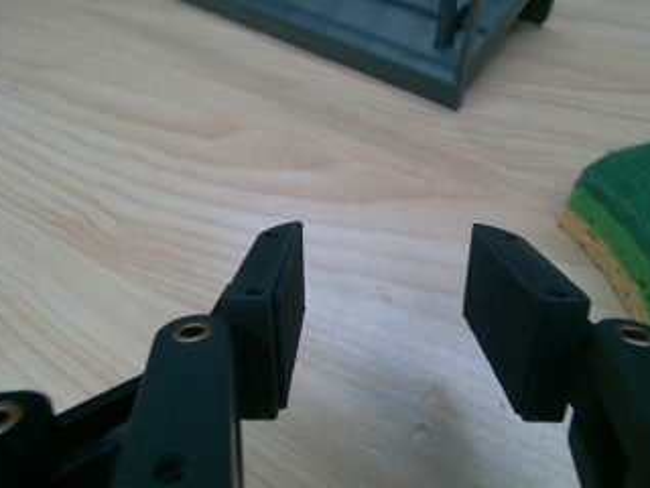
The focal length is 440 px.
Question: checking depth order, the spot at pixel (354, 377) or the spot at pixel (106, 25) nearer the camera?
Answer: the spot at pixel (354, 377)

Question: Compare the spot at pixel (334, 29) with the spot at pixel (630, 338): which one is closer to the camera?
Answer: the spot at pixel (630, 338)

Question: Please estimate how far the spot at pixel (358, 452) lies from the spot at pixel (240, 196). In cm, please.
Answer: 10.5 centimeters

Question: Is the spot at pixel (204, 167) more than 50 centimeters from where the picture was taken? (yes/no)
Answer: no

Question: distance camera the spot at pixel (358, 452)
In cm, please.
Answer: 11.6 centimeters

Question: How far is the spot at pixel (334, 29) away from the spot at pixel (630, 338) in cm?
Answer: 20.0 centimeters

